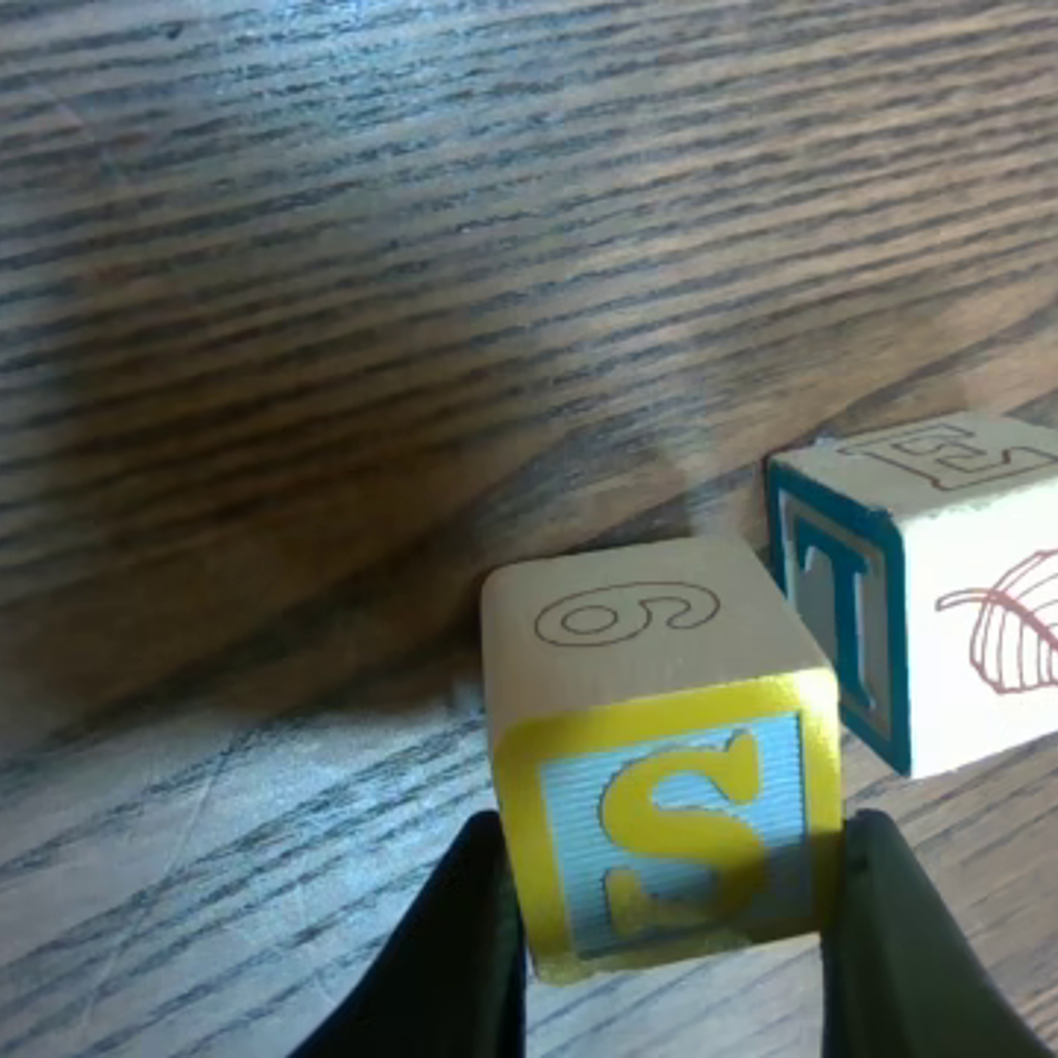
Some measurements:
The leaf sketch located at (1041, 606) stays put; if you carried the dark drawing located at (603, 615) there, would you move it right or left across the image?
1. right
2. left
1.
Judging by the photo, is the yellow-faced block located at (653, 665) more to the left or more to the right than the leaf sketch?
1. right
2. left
2.
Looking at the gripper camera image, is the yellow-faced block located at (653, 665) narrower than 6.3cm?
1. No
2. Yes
2.
